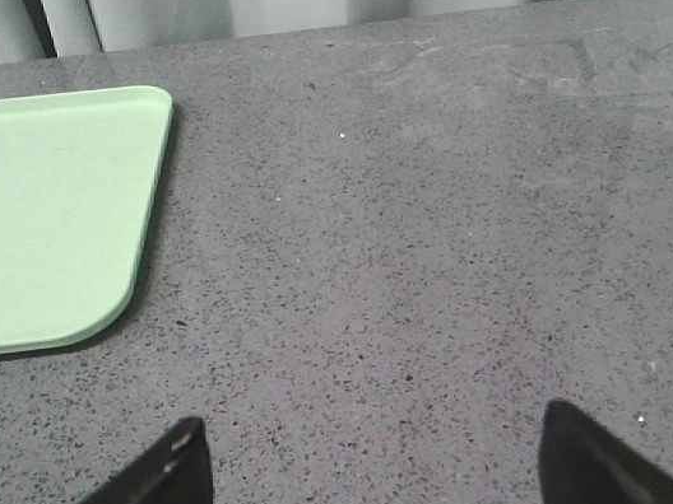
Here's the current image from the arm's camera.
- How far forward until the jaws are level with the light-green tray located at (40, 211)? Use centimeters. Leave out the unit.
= 29.6
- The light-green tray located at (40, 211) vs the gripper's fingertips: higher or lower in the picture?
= higher
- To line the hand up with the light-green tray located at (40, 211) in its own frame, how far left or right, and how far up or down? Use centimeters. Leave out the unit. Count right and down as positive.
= (-21.5, 2.8)
